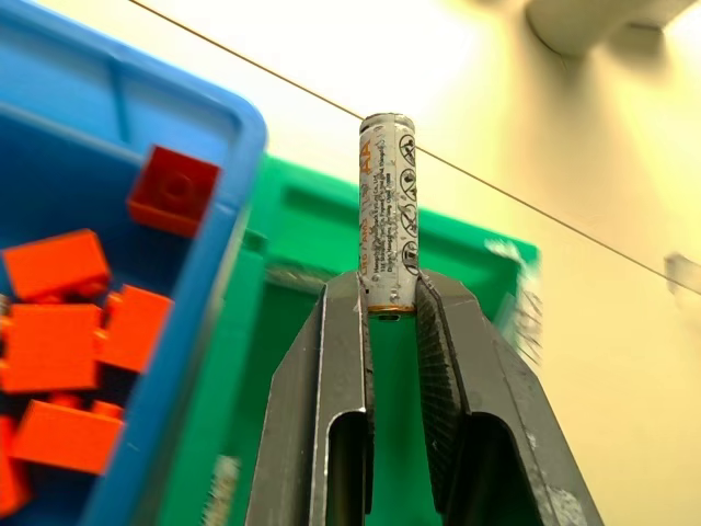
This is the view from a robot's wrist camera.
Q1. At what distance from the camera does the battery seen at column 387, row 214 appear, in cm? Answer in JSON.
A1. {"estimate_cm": 10}

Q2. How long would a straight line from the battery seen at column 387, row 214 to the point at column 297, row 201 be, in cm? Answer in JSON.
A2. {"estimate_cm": 6}

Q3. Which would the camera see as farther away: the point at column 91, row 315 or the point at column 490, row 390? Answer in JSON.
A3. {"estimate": "point at column 91, row 315"}

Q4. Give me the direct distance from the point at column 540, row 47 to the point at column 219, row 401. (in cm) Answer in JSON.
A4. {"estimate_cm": 39}

